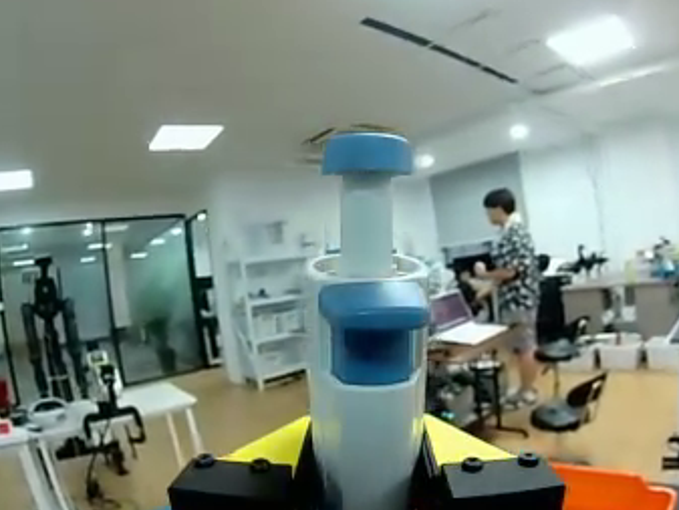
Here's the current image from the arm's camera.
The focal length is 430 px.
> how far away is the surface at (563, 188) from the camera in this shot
about 499.6cm
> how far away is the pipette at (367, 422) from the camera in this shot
about 7.5cm
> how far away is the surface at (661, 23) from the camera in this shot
about 204.5cm
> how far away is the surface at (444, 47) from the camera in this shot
about 264.1cm
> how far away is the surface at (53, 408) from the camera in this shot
about 146.3cm
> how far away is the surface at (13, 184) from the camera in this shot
about 359.2cm
